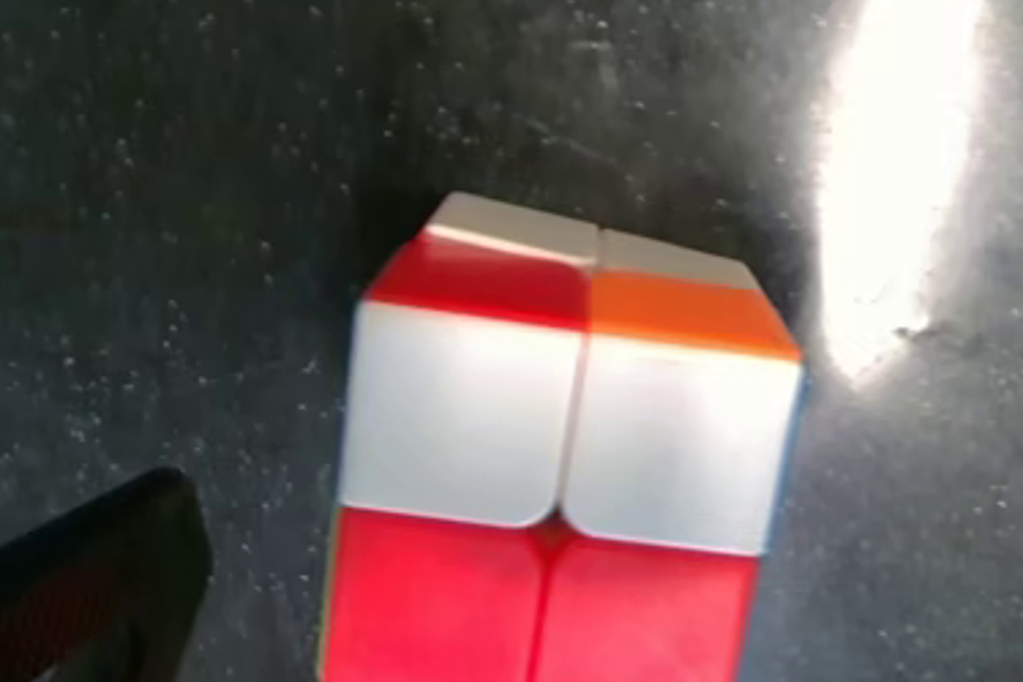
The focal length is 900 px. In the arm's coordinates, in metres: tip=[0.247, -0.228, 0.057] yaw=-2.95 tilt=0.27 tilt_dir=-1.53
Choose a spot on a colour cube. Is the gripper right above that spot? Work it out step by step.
Colour cube: at (571, 399)
Spot straight below the gripper: (631, 451)
Gap right in the picture ≈ -0.008 m
Gap up in the picture ≈ 0.007 m
Picture right, in the arm's axes = (cos(yaw), sin(yaw)) = (cos(-2.95), sin(-2.95)) = (-0.982, -0.190)
Picture up, in the arm's axes = (-sin(yaw), cos(yaw)) = (0.190, -0.982)
Move = gap right · picture right + gap up · picture up = -0.008 · (-0.982, -0.190) + 0.007 · (0.190, -0.982) = (0.009, -0.005) m
Goal = tip + move = (0.247, -0.228) + (0.009, -0.005) = (0.256, -0.233) m
Distance to move = √(0.009² + (-0.005)²) = 0.010 m
Lined up (within 0.02 m)? 0.010 < 0.02, so yes
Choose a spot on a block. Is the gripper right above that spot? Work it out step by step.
Block: at (467, 336)
Spot straight below the gripper: (631, 451)
Gap right in the picture ≈ -0.020 m
Gap up in the picture ≈ 0.015 m
Picture right, in the arm's axes = (cos(yaw), sin(yaw)) = (cos(-2.95), sin(-2.95)) = (-0.982, -0.190)
Picture up, in the arm's axes = (-sin(yaw), cos(yaw)) = (0.190, -0.982)
Move = gap right · picture right + gap up · picture up = -0.020 · (-0.982, -0.190) + 0.015 · (0.190, -0.982) = (0.022, -0.011) m
Goal = tip + move = (0.247, -0.228) + (0.022, -0.011) = (0.269, -0.239) m
Distance to move = √(0.022² + (-0.011)²) = 0.025 m
Lined up (within 0.02 m)? 0.025 ≥ 0.02, so no
